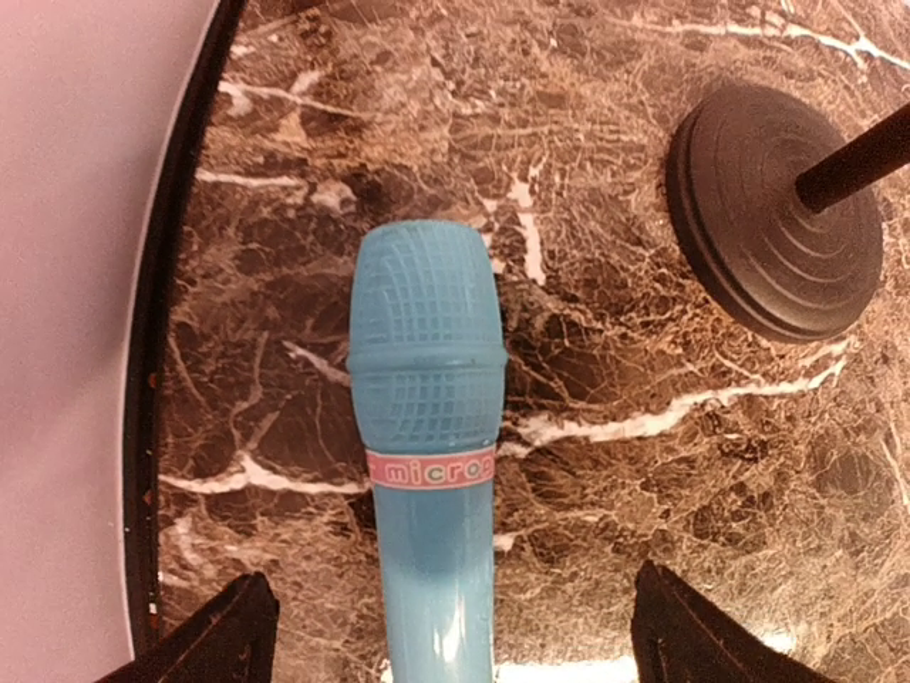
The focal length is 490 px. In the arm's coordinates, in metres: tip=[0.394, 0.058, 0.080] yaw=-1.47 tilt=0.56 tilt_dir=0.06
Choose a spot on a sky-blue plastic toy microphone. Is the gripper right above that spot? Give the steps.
Sky-blue plastic toy microphone: pixel (428, 355)
Spot straight below the gripper: (451, 564)
Offset right in the picture ≈ -0.006 m
Offset up in the picture ≈ 0.055 m
Picture right, in the arm's axes = (cos(yaw), sin(yaw)) = (cos(-1.47), sin(-1.47)) = (0.101, -0.995)
Picture up, in the arm's axes = (-sin(yaw), cos(yaw)) = (0.995, 0.101)
Move = offset right * picture right + offset up * picture up = -0.006 * (0.101, -0.995) + 0.055 * (0.995, 0.101) = (0.054, 0.012) m
Target = tip + move = (0.394, 0.058) + (0.054, 0.012) = (0.448, 0.070) m
Distance to move = sqrt(0.054^2 + 0.012^2) = 0.055 m
Lined up (within 0.02 m)? 0.055 >= 0.02, so no
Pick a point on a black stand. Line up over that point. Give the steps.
Black stand: pixel (778, 238)
Spot straight below the gripper: (451, 564)
Offset right in the picture ≈ 0.120 m
Offset up in the picture ≈ 0.096 m
Picture right, in the arm's axes = (cos(yaw), sin(yaw)) = (cos(-1.47), sin(-1.47)) = (0.101, -0.995)
Picture up, in the arm's axes = (-sin(yaw), cos(yaw)) = (0.995, 0.101)
Move = offset right * picture right + offset up * picture up = 0.120 * (0.101, -0.995) + 0.096 * (0.995, 0.101) = (0.108, -0.110) m
Target = tip + move = (0.394, 0.058) + (0.108, -0.110) = (0.502, -0.052) m
Distance to move = sqrt(0.108^2 + (-0.110)^2) = 0.154 m
Lined up to begin with (within 0.02 m)? 0.154 >= 0.02, so no
